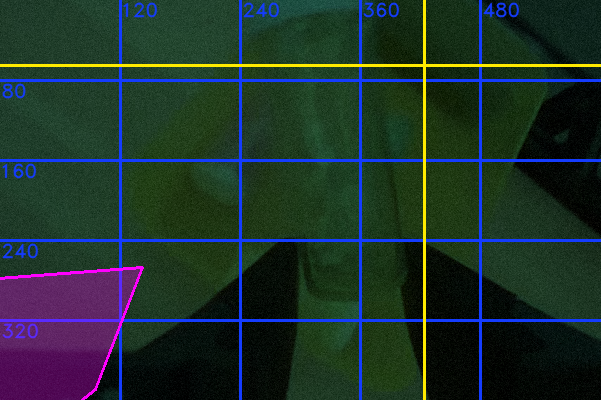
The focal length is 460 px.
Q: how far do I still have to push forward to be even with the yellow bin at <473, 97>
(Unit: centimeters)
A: 17.6 centimeters.
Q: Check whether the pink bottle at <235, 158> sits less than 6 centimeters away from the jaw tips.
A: No.
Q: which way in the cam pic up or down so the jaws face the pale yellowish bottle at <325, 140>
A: Up.
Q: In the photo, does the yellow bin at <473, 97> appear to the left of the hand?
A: No.
